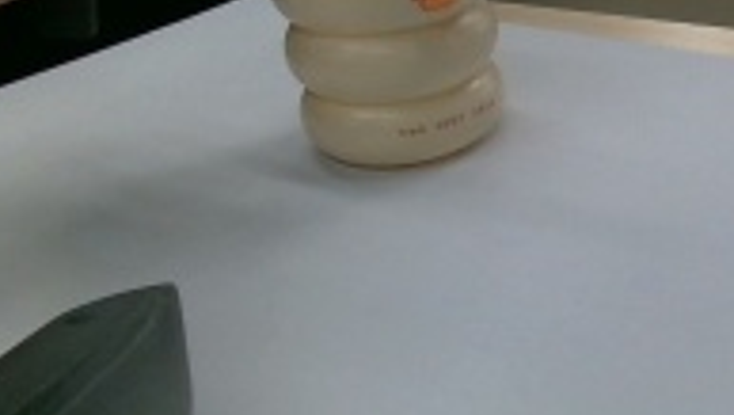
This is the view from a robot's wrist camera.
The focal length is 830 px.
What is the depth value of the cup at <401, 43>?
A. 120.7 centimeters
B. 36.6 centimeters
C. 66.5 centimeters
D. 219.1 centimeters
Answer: B
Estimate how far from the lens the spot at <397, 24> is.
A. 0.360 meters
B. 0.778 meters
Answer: A
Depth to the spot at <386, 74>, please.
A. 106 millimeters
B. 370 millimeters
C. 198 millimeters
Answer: B
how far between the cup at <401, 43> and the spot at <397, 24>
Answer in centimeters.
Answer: 0.9 centimeters
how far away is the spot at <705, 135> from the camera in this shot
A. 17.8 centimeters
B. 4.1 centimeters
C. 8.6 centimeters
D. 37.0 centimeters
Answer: D
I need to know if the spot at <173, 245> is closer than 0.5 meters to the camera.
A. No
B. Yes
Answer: B
